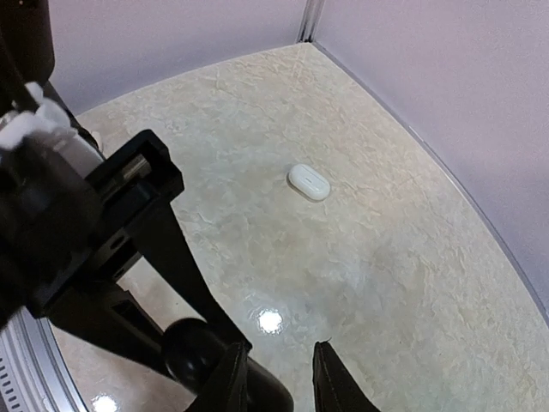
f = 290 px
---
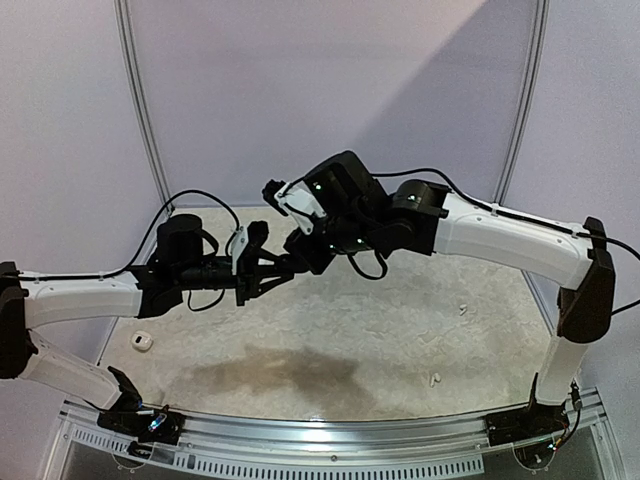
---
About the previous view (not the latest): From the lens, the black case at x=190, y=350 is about ten centimetres away.
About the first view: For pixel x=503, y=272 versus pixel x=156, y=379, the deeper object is pixel x=503, y=272.
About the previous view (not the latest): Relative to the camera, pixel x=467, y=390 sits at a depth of thirty-two centimetres.
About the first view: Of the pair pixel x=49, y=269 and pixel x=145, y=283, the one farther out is pixel x=145, y=283.
